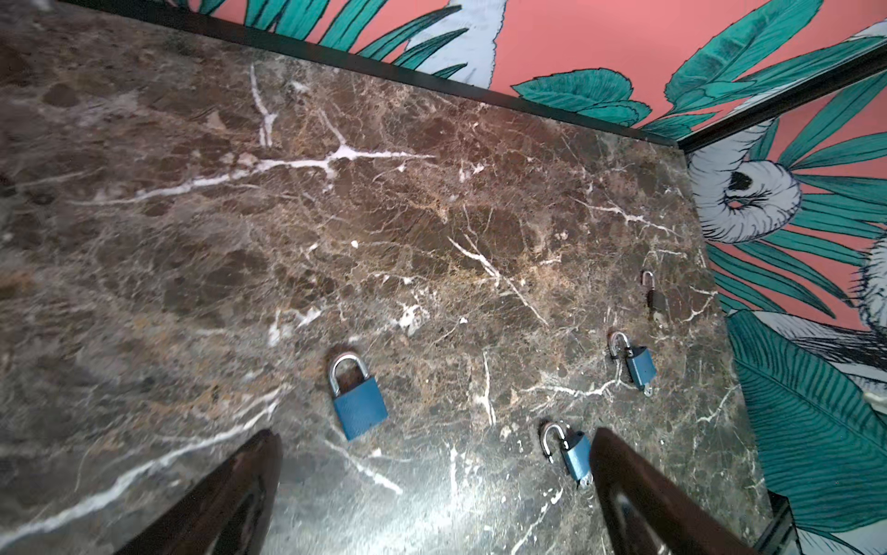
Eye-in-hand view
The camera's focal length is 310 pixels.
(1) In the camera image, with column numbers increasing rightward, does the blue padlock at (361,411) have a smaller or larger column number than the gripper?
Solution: smaller
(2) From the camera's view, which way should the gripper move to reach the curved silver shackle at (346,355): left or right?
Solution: left
